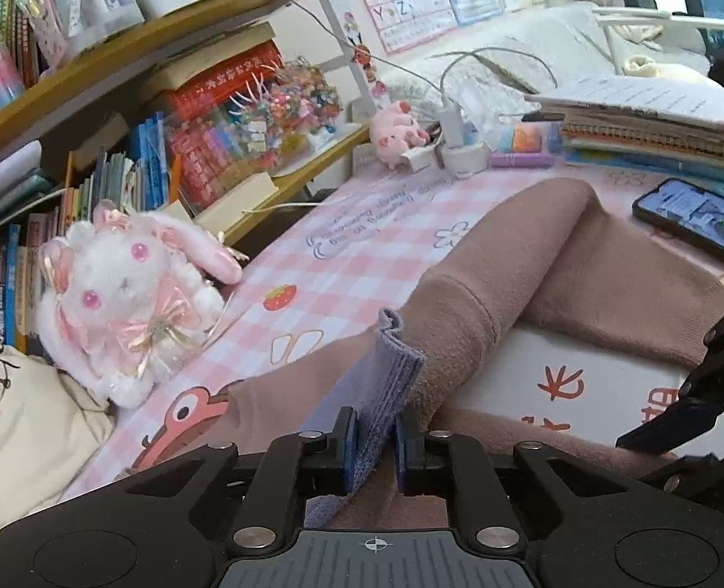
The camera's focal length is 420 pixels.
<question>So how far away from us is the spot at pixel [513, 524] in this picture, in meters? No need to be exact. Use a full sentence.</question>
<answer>Along the camera's viewing axis, the spot at pixel [513, 524] is 0.06 meters out.</answer>
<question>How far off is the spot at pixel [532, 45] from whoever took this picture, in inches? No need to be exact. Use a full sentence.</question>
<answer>The spot at pixel [532, 45] is at a depth of 47 inches.</answer>
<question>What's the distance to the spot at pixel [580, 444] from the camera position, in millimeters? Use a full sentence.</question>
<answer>The estimated depth of the spot at pixel [580, 444] from the camera is 169 millimeters.</answer>
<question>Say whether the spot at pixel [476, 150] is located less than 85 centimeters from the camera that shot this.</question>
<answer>yes</answer>
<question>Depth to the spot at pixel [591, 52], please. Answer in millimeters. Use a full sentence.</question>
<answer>The spot at pixel [591, 52] has a depth from the camera of 1471 millimeters.</answer>
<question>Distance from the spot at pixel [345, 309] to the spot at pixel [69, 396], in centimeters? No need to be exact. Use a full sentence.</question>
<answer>Measured point to point, the spot at pixel [69, 396] and the spot at pixel [345, 309] are 29 centimeters apart.</answer>
